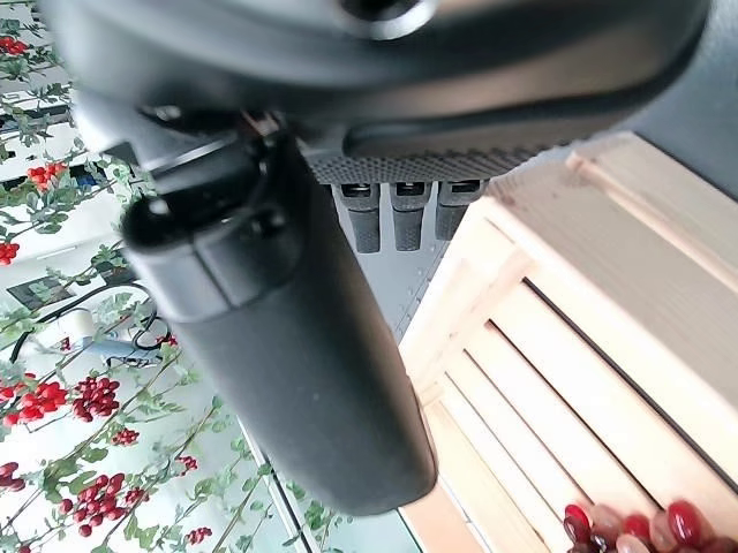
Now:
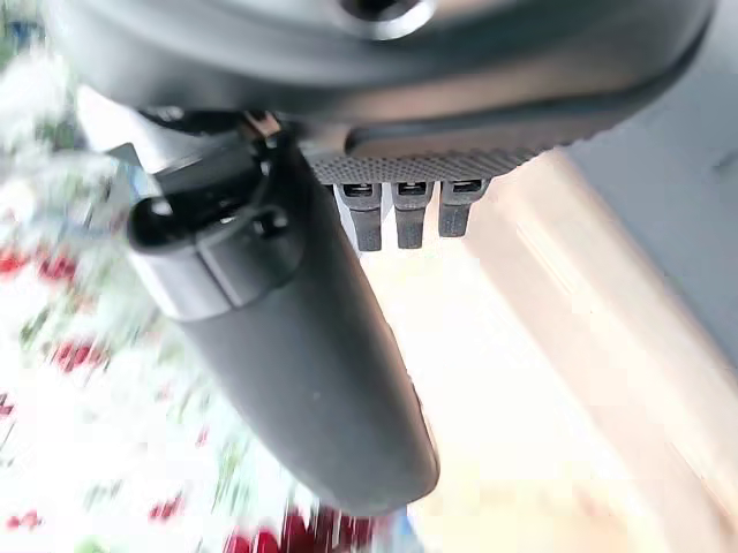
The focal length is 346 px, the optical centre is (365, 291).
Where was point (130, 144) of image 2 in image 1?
on the gripper
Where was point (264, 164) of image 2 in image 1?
on the gripper
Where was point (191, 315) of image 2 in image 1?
on the gripper
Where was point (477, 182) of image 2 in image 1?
on the gripper
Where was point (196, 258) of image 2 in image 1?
on the gripper
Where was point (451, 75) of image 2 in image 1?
on the gripper
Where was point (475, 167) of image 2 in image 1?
on the gripper
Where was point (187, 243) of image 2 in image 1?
on the gripper
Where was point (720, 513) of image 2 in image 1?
out of view
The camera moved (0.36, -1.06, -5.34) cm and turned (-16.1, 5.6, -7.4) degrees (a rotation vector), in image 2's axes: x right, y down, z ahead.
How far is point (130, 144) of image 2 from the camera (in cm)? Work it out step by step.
Match in image 1: it moves with the camera, so can't triangulate
Estimated depth ≈ 5.4 cm
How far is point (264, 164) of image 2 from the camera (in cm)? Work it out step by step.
Match in image 1: it moves with the camera, so can't triangulate
Estimated depth ≈ 5.6 cm
